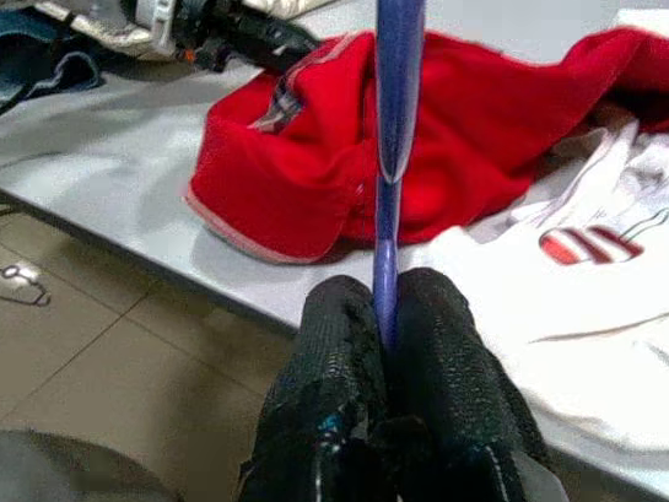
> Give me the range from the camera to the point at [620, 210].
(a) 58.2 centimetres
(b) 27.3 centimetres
b
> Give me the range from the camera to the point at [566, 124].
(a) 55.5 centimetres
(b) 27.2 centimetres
b
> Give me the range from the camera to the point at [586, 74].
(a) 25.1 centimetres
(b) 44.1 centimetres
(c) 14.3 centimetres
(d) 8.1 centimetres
a
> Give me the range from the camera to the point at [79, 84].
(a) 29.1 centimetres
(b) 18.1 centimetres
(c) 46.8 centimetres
c
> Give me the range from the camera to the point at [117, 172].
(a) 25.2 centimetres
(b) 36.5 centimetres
b
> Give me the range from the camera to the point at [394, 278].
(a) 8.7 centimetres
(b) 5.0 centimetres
a
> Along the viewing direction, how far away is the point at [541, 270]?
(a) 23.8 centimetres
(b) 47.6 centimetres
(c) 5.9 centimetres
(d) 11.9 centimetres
a
